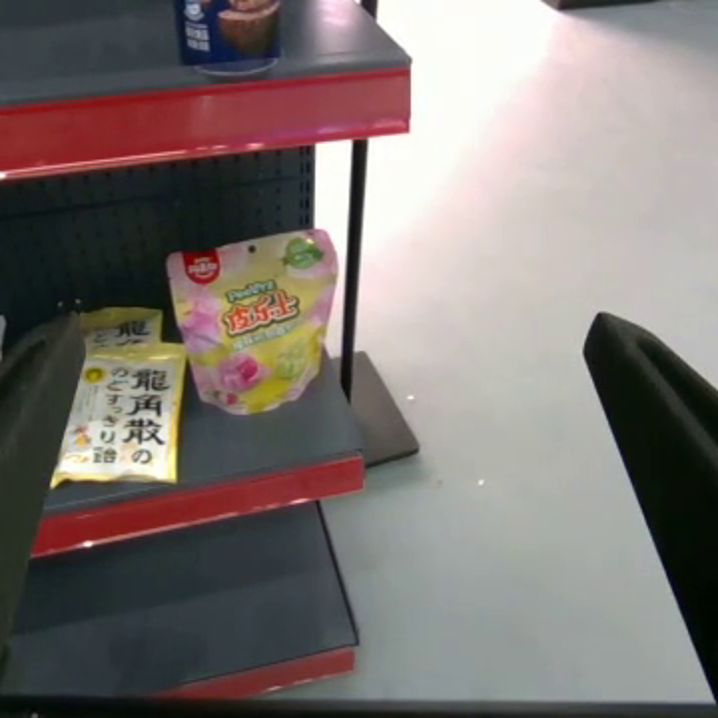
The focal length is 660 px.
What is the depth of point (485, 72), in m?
2.669
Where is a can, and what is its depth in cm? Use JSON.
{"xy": [228, 28], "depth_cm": 37.4}
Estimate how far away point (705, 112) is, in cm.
250.4
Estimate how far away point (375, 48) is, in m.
0.414
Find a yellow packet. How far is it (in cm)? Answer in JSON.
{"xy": [126, 409], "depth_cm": 73.2}
